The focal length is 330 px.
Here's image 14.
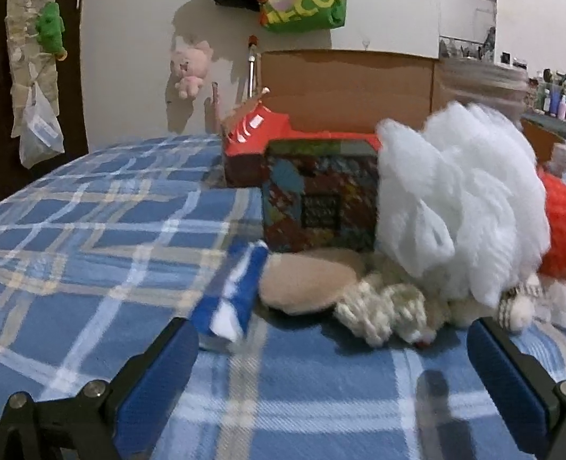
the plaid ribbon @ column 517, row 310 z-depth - 12 cm
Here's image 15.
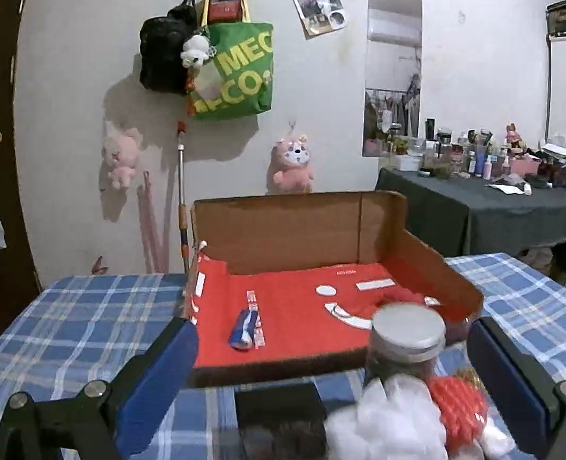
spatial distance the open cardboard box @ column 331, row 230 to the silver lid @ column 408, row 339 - 37 cm
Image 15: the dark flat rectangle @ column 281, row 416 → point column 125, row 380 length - 18 cm
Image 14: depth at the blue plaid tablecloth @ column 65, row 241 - 23 cm
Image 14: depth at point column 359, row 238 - 19 cm
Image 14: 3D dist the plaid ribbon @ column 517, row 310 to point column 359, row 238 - 10 cm
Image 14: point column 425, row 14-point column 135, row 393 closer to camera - point column 135, row 393
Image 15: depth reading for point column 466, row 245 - 89 cm
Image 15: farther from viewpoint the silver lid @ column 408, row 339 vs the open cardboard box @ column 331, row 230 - the open cardboard box
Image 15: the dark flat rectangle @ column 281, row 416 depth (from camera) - 22 cm
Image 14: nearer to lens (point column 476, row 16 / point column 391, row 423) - point column 391, row 423
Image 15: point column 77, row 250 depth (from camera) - 142 cm
